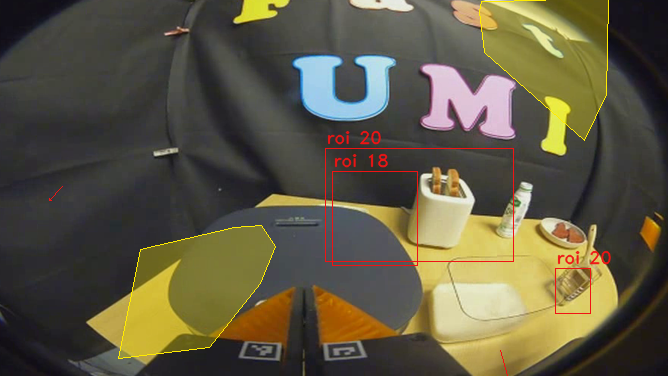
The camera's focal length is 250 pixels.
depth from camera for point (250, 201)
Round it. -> 93 cm
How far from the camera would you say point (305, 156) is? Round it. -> 82 cm
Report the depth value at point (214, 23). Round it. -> 61 cm
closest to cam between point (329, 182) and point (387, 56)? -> Point (387, 56)
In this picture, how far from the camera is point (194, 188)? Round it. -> 87 cm
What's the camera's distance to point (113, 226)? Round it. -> 57 cm
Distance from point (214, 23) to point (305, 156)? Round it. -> 70 cm
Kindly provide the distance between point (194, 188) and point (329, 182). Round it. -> 56 cm
